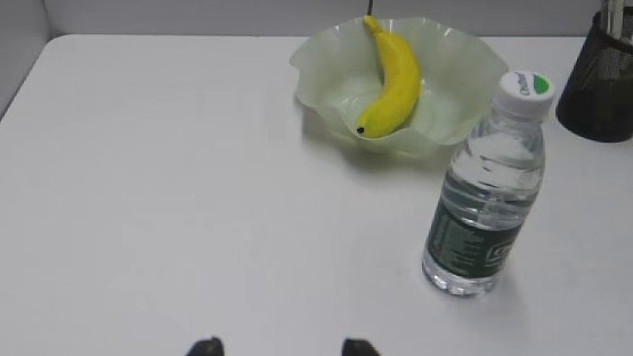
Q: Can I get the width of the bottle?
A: approximately 56 mm
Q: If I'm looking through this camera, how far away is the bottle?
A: approximately 348 mm
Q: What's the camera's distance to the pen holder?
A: approximately 539 mm
